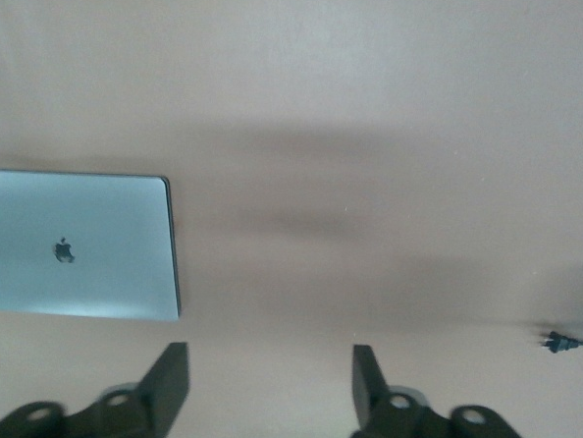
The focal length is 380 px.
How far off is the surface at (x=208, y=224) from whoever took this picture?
50.3 cm

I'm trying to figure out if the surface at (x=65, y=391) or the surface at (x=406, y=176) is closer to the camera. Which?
The surface at (x=406, y=176)

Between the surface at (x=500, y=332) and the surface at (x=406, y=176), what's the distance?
27.2 cm

